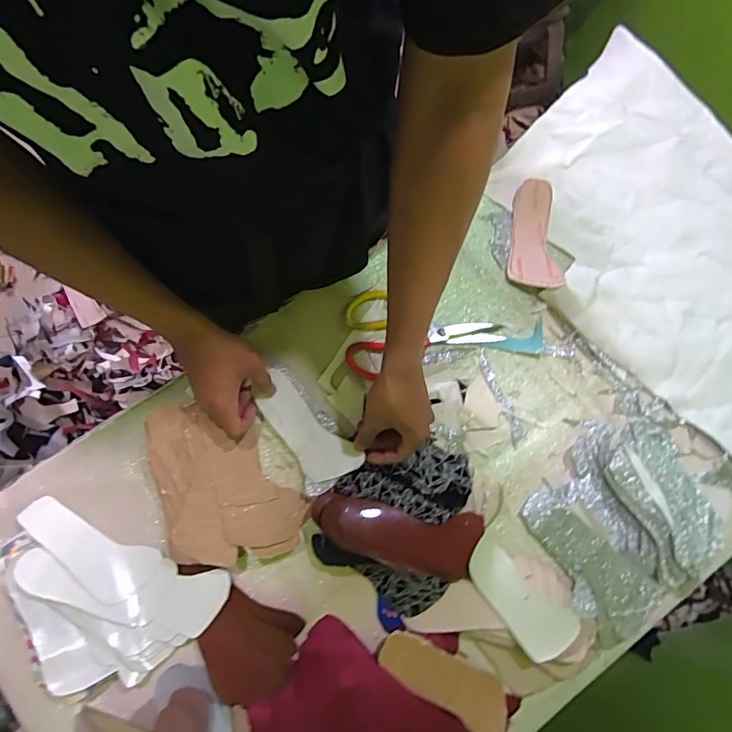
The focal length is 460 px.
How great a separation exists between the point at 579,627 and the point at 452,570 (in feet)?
0.562

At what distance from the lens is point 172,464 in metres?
0.539

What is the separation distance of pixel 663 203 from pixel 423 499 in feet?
1.816

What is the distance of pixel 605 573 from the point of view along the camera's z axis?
55.2 centimetres

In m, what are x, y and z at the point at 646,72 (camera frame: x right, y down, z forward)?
(0.428, -0.447, 0.705)

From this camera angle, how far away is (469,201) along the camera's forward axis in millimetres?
373

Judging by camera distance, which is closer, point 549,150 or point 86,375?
point 549,150

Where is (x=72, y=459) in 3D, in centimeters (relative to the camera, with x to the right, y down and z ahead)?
(-36.8, 11.7, 57.4)

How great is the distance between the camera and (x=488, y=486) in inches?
22.72

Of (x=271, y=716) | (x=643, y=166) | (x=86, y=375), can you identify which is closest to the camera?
(x=271, y=716)

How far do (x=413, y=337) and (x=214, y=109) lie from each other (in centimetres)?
25.6

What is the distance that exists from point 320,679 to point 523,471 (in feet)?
1.129

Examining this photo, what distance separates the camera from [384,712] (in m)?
0.490

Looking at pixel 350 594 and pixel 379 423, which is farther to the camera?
pixel 350 594

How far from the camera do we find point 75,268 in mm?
415

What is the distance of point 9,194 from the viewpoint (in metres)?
0.366

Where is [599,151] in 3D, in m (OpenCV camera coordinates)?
(0.342, -0.314, 0.676)

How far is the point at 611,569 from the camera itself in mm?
552

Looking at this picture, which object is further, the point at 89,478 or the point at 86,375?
the point at 86,375

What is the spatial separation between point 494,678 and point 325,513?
27.9 centimetres

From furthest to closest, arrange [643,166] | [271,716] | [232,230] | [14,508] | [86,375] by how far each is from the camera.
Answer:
[86,375] > [643,166] > [14,508] > [271,716] > [232,230]

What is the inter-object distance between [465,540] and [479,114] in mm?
437

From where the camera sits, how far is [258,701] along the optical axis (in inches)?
19.53
